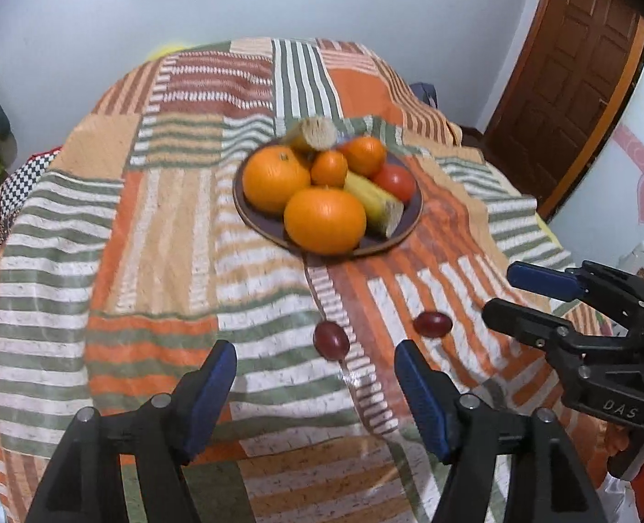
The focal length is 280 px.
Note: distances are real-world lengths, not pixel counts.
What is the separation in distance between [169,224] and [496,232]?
0.362m

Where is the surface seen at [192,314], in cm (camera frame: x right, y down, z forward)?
(-9.6, 3.9, 19.2)

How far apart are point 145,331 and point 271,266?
0.108 metres

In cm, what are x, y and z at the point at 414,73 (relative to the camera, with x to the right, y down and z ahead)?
(54.7, -111.4, 133.5)

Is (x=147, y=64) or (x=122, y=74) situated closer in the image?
(x=147, y=64)

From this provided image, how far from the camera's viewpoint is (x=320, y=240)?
206mm

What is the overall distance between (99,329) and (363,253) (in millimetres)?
219

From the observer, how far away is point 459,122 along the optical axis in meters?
1.819

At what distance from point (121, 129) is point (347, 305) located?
1.196 ft

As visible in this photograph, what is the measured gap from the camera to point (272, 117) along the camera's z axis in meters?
0.373

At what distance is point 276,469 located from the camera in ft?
0.413

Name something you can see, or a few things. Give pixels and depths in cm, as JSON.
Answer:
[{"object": "striped patchwork bedspread", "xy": [164, 233], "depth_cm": 24.1}, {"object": "banana", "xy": [373, 204], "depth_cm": 23.0}, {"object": "dark purple plate", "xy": [255, 214], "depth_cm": 24.6}]

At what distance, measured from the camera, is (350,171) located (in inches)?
9.89

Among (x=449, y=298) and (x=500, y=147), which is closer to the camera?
(x=449, y=298)

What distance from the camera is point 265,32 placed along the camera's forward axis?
0.903 meters

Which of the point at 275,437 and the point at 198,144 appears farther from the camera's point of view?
the point at 198,144

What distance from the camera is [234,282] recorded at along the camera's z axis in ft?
0.689

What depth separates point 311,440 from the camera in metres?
0.130
